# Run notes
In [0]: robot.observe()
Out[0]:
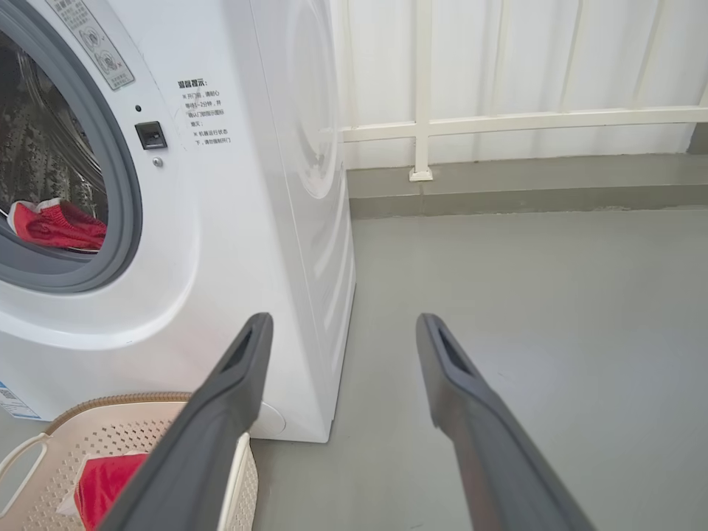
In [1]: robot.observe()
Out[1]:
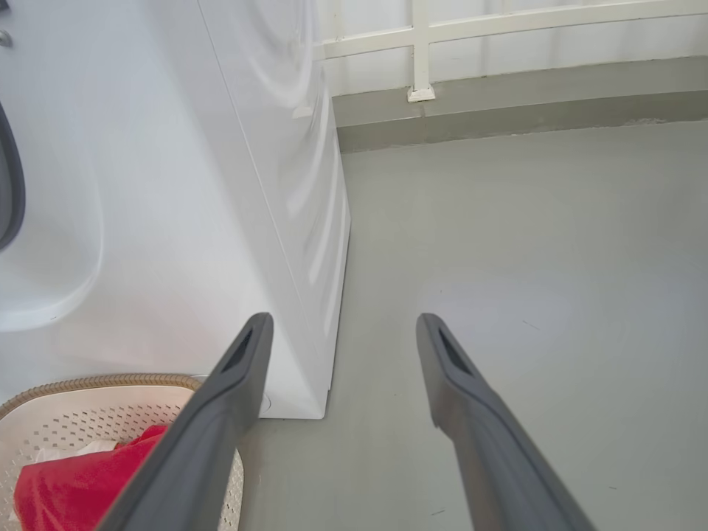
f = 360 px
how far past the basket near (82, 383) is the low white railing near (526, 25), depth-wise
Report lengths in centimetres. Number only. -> 58.5
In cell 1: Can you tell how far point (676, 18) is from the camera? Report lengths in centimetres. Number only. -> 103.0
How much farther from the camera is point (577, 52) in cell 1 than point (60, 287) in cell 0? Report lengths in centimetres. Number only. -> 69.3
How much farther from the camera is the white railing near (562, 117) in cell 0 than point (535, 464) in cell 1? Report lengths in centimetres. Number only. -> 104.9
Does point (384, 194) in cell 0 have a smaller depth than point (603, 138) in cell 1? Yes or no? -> no
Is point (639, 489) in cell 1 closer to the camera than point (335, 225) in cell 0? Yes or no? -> yes
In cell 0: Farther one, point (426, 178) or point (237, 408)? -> point (426, 178)
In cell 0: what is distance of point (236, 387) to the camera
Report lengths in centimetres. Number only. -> 7.7
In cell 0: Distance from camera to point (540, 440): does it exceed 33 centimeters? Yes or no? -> yes
